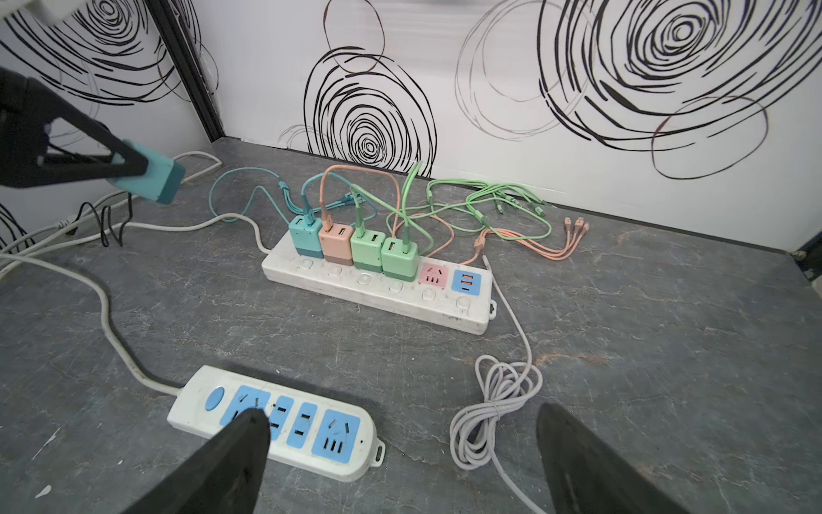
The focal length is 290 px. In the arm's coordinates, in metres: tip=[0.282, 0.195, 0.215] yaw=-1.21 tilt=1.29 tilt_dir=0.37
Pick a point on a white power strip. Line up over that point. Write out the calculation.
White power strip: pixel (323, 432)
Spot straight below the gripper: below the picture
Error right in the picture ≈ -0.077 m
Error up in the picture ≈ 0.050 m
Picture right, in the arm's axes = (cos(yaw), sin(yaw)) = (cos(-1.21), sin(-1.21)) = (0.353, -0.936)
Picture up, in the arm's axes = (-sin(yaw), cos(yaw)) = (0.936, 0.353)
Move = error right × picture right + error up × picture up = -0.077 × (0.353, -0.936) + 0.050 × (0.936, 0.353) = (0.020, 0.090) m
Target = tip + move = (0.282, 0.195) + (0.020, 0.090) = (0.302, 0.285) m
Length of the move = √(0.020² + 0.090²) = 0.092 m
Lined up before moving (within 0.02 m)? 0.092 ≥ 0.02, so no
